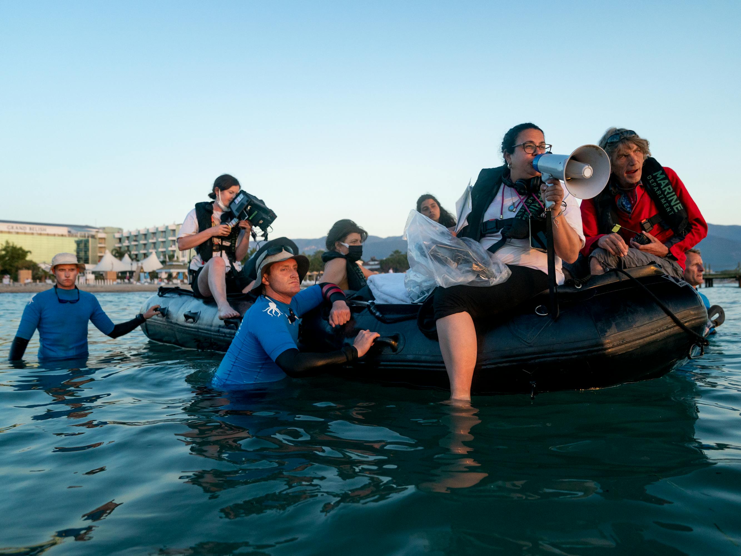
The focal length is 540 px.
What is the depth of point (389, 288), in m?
4.61
